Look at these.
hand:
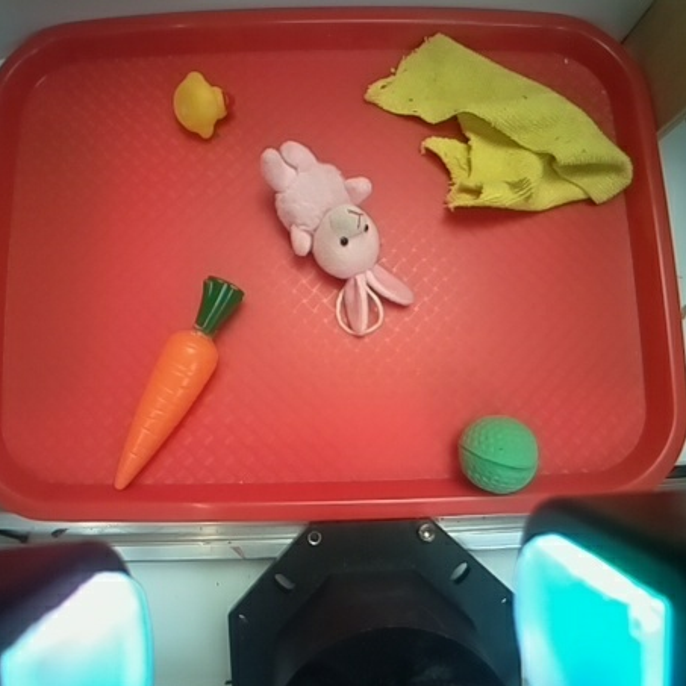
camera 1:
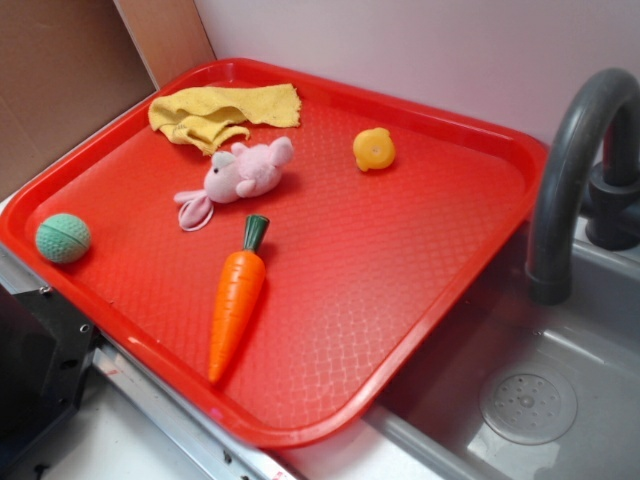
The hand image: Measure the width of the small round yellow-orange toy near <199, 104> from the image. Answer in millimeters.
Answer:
31 millimeters
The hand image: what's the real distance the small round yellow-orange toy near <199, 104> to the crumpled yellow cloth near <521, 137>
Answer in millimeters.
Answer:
192 millimeters
